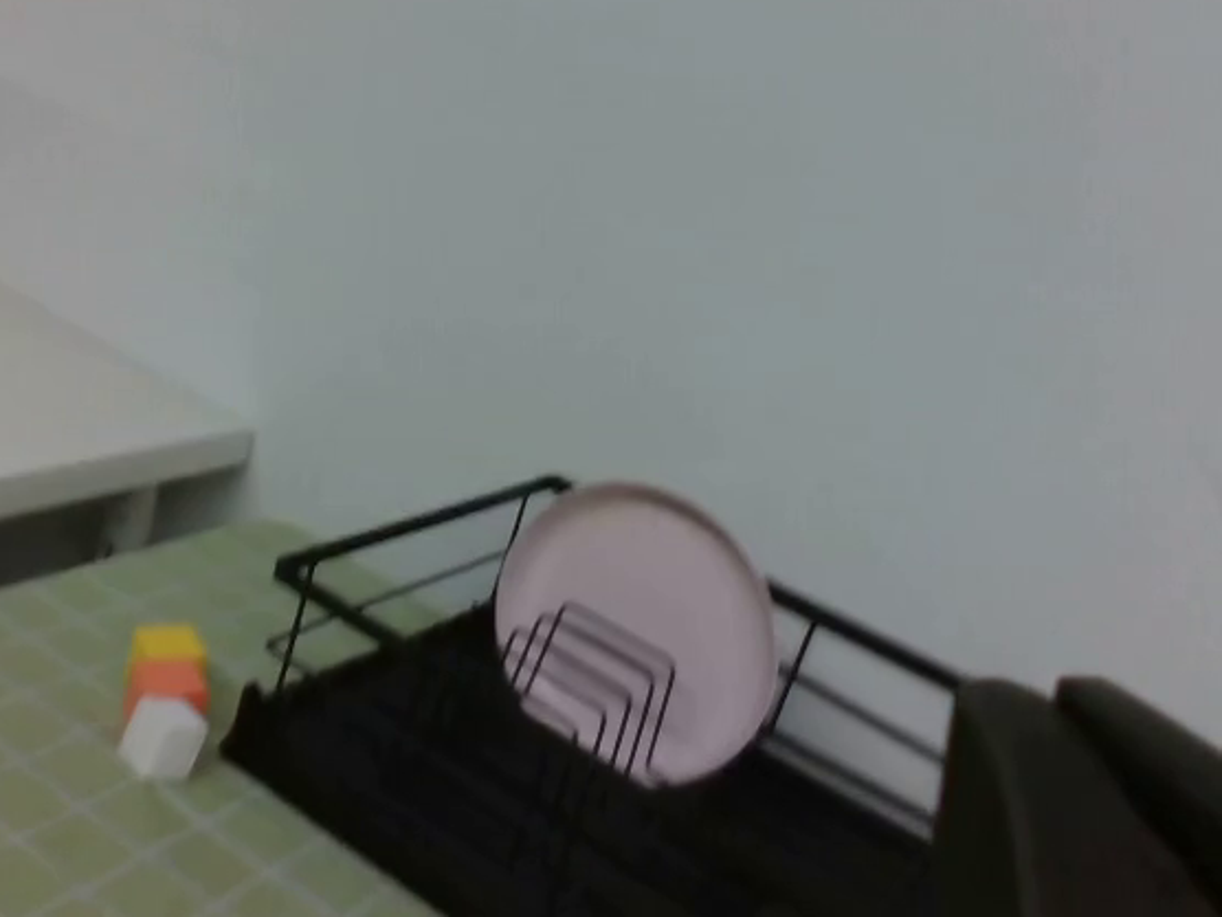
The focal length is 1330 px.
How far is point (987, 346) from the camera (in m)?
0.771
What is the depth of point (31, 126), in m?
1.198
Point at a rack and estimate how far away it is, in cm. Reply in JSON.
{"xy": [502, 812], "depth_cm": 69.6}
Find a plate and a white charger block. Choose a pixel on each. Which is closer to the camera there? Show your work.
Plate: at (634, 610), depth ≈ 80.8 cm
White charger block: at (163, 735), depth ≈ 70.2 cm
Compare the depths: 70.2 < 80.8
Answer: white charger block
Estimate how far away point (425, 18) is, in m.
0.941
